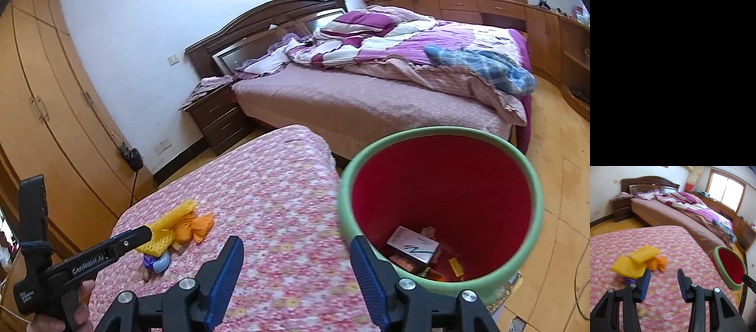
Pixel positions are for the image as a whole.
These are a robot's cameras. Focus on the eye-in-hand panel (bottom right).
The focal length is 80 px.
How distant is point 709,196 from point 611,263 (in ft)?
12.528

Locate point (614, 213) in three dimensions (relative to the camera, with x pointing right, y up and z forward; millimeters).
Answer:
(-1170, 744, 1143)

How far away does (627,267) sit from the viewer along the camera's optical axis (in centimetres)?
15.7

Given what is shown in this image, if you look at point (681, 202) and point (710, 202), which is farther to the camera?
point (710, 202)

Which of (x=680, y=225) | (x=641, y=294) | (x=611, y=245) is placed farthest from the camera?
(x=680, y=225)

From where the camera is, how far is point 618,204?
1.100m

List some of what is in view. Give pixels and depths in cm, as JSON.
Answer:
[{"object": "pink floral cover", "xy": [602, 255], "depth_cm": 19.2}]

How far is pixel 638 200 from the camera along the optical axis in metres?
1.207

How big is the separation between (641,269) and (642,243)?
0.126 meters

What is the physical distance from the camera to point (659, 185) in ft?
5.736

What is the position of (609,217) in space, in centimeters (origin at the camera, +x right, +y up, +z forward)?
(-148.8, 76.7, 129.7)

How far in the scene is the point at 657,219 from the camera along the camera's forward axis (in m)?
0.997

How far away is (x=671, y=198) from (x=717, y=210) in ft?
6.450

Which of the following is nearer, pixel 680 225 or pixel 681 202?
pixel 680 225

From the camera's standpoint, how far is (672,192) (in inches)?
58.39

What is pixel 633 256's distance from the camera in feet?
0.613

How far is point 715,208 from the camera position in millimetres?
2311

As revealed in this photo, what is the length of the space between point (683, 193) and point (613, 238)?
66.18 inches
